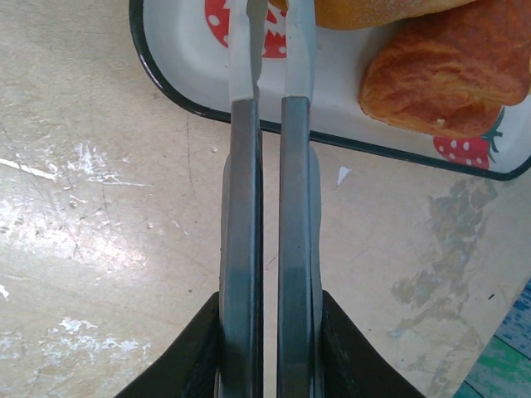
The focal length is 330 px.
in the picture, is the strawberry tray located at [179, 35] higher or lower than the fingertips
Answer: higher
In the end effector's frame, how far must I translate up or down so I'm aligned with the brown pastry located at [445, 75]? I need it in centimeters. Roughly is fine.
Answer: up: 5
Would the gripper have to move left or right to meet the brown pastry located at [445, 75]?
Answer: right
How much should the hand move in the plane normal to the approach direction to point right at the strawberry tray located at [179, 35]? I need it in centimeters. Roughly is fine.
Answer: left: 5, up: 7
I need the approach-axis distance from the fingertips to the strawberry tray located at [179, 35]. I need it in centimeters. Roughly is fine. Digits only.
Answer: 11
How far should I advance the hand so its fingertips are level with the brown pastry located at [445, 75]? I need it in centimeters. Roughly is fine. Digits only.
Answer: 14
